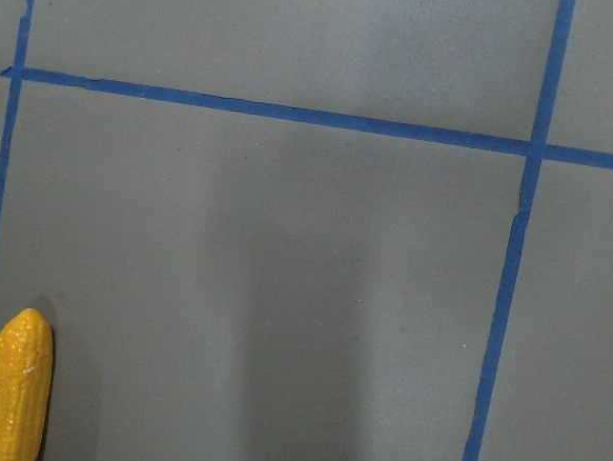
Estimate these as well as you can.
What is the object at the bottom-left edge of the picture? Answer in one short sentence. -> It is a long, bumpy, yellow-orange object that looks like an ear of corn.
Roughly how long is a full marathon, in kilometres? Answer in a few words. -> About 42 kilometres
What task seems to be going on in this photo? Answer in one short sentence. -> No clear task can be made out; the camera is just looking down at a mostly empty surface.
Report the depth value at the corn at (x=9, y=396). Give it in millimetres. -> roughly 356 mm
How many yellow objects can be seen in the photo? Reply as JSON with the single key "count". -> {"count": 1}
